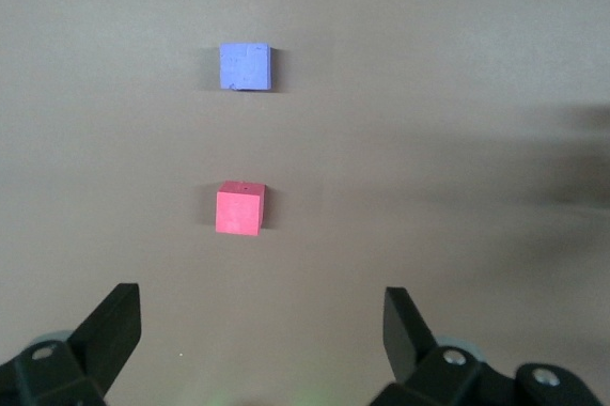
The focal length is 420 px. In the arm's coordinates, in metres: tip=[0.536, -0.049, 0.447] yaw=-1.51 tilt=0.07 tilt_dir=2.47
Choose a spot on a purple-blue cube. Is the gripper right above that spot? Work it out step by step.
Purple-blue cube: at (246, 61)
Where the gripper would land: (295, 153)
Offset right in the image ≈ -0.060 m
Offset up in the image ≈ 0.130 m
Image right, in the arm's axes = (cos(yaw), sin(yaw)) = (cos(-1.51), sin(-1.51)) = (0.061, -0.998)
Image up, in the arm's axes = (-sin(yaw), cos(yaw)) = (0.998, 0.061)
Move = offset right × image right + offset up × image up = -0.060 × (0.061, -0.998) + 0.130 × (0.998, 0.061) = (0.126, 0.068) m
Goal = tip + move = (0.536, -0.049) + (0.126, 0.068) = (0.662, 0.019) m
Distance to move = √(0.126² + 0.068²) = 0.143 m
Lined up (within 0.02 m)? 0.143 ≥ 0.02, so no
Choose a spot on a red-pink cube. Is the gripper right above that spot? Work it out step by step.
Red-pink cube: at (238, 198)
Where the gripper would land: (295, 153)
Offset right in the image ≈ -0.077 m
Offset up in the image ≈ -0.053 m
Image right, in the arm's axes = (cos(yaw), sin(yaw)) = (cos(-1.51), sin(-1.51)) = (0.061, -0.998)
Image up, in the arm's axes = (-sin(yaw), cos(yaw)) = (0.998, 0.061)
Move = offset right × image right + offset up × image up = -0.077 × (0.061, -0.998) + (-0.053) × (0.998, 0.061) = (-0.058, 0.074) m
Goal = tip + move = (0.536, -0.049) + (-0.058, 0.074) = (0.478, 0.025) m
Distance to move = √((-0.058)² + 0.074²) = 0.094 m
Lined up (within 0.02 m)? 0.094 ≥ 0.02, so no
